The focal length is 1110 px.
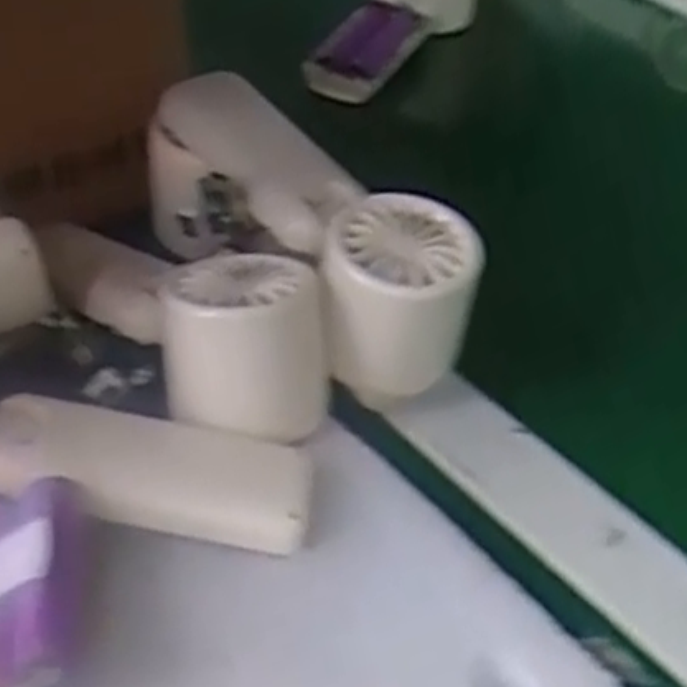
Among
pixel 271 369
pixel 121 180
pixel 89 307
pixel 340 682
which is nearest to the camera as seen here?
pixel 340 682

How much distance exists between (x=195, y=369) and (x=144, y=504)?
0.049 meters

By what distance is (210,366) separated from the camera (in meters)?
0.367

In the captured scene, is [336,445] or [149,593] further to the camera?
[336,445]

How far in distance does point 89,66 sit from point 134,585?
220mm

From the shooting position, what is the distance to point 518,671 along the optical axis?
32.3 cm

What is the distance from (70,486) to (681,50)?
0.619 metres

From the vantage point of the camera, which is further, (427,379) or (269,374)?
(427,379)

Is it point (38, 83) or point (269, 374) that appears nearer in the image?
point (269, 374)

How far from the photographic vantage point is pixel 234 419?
0.377m

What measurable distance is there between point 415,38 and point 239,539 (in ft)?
1.308

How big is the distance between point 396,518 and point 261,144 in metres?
0.173

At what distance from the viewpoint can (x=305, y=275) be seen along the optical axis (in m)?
0.381

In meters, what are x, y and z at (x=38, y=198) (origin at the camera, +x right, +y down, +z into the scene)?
(-0.127, -0.060, 0.466)

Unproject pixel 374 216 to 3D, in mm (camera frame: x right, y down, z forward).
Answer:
(11, -45, 395)

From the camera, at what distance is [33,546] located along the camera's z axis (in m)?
0.308

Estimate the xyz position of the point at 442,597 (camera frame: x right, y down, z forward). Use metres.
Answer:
(0.031, 0.078, 0.339)

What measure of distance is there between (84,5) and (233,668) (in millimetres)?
232

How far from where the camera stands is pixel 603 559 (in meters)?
0.376

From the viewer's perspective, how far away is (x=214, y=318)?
0.361 meters

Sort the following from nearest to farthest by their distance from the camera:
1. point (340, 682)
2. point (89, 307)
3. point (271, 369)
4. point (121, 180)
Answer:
point (340, 682) → point (271, 369) → point (89, 307) → point (121, 180)

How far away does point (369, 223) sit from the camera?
15.46 inches

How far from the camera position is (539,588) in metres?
0.352
